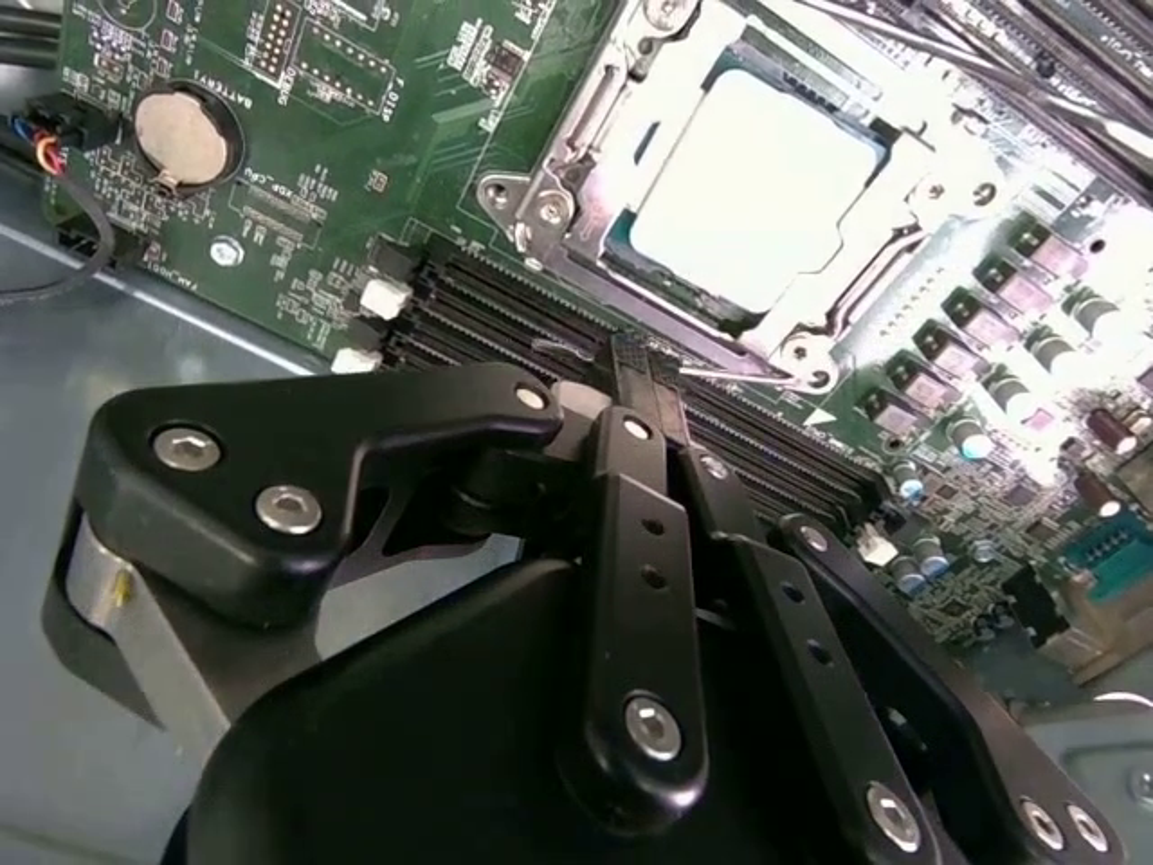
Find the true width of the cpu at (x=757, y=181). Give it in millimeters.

Best guess: 43mm.

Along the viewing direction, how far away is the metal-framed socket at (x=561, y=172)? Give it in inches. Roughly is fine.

Maybe 6in.

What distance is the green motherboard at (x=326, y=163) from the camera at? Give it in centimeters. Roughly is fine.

The green motherboard at (x=326, y=163) sits about 16cm away.

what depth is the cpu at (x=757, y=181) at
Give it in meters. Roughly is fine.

0.15m or so.

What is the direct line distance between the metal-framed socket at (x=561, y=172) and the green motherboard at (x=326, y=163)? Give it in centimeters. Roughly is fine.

~5cm

